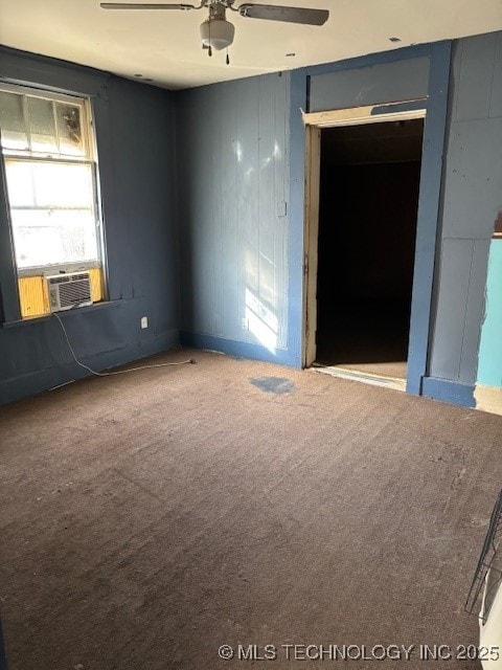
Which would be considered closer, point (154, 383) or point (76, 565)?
point (76, 565)

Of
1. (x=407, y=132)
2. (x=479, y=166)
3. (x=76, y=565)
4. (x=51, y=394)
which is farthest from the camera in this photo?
(x=407, y=132)

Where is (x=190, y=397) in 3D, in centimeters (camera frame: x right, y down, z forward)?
(-47, 48, 378)

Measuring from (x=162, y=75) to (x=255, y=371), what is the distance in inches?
103

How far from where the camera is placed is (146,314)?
476 cm

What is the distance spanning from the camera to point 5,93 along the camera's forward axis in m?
3.45

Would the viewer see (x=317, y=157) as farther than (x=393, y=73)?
Yes

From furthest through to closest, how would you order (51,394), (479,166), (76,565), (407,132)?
(407,132), (51,394), (479,166), (76,565)

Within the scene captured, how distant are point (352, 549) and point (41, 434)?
2.10m

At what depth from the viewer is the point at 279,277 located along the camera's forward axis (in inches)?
171

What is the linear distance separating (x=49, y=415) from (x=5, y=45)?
8.34 ft

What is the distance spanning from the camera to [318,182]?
4.14m

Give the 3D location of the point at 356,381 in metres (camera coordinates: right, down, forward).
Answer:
(0.88, 0.39, 4.09)

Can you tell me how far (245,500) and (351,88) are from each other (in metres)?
3.06

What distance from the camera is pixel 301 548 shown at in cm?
211

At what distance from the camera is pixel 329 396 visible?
12.4ft

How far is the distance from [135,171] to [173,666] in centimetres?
390

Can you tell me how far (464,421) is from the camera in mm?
3312

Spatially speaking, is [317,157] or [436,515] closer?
[436,515]

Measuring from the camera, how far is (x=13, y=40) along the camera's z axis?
3.20 m

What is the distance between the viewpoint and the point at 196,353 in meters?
4.93

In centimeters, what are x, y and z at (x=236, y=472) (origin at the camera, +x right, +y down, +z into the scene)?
(-8, 76, 270)

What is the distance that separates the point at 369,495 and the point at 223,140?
3369 mm
